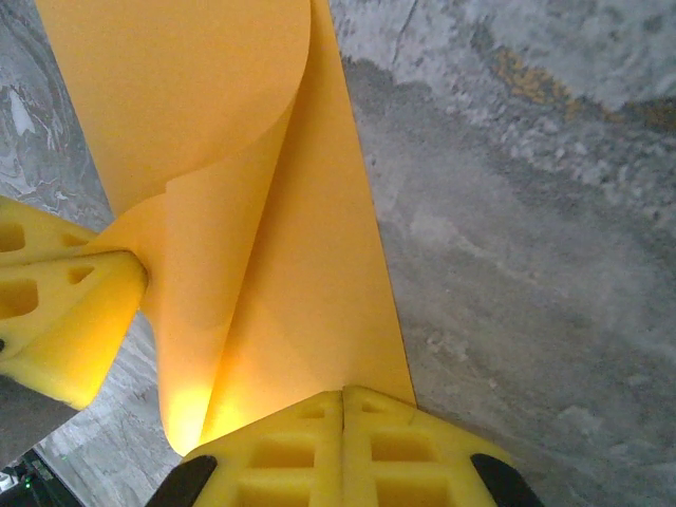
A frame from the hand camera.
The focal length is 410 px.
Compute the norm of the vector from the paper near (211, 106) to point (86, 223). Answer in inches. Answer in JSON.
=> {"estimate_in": 3.9}
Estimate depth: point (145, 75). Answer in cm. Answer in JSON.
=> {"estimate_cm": 10.3}
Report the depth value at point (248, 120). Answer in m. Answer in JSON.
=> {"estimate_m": 0.085}
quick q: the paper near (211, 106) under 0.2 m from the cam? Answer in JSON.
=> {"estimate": true}
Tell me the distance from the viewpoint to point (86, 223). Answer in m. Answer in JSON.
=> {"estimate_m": 0.159}
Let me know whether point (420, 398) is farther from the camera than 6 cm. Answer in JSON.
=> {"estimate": true}
